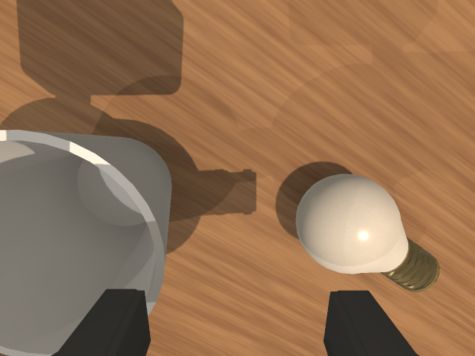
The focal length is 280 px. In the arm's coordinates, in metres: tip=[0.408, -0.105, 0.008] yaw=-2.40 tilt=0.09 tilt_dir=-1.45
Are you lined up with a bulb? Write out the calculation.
Bulb: pixel (361, 233)
Where the gripper would land: (229, 200)
Offset right in the picture ≈ 0.060 m
Offset up in the picture ≈ 0.002 m
Picture right, in the arm's axes = (cos(yaw), sin(yaw)) = (cos(-2.40), sin(-2.40)) = (-0.737, -0.675)
Picture up, in the arm's axes = (-sin(yaw), cos(yaw)) = (0.675, -0.737)
Move = offset right × picture right + offset up × picture up = 0.060 × (-0.737, -0.675) + 0.002 × (0.675, -0.737) = (-0.043, -0.042) m
Target = tip + move = (0.408, -0.105) + (-0.043, -0.042) = (0.365, -0.147) m
Distance to move = √((-0.043)² + (-0.042)²) = 0.060 m
Lined up (within 0.02 m)? 0.060 ≥ 0.02, so no
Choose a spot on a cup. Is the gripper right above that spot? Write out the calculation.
Cup: pixel (75, 231)
Where the gripper would land: (229, 200)
Offset right in the picture ≈ -0.085 m
Offset up in the picture ≈ -0.008 m
Picture right, in the arm's axes = (cos(yaw), sin(yaw)) = (cos(-2.40), sin(-2.40)) = (-0.737, -0.675)
Picture up, in the arm's axes = (-sin(yaw), cos(yaw)) = (0.675, -0.737)
Move = offset right × picture right + offset up × picture up = -0.085 × (-0.737, -0.675) + (-0.008) × (0.675, -0.737) = (0.057, 0.063) m
Target = tip + move = (0.408, -0.105) + (0.057, 0.063) = (0.465, -0.042) m
Distance to move = √(0.057² + 0.063²) = 0.085 m
Lined up (within 0.02 m)? 0.085 ≥ 0.02, so no
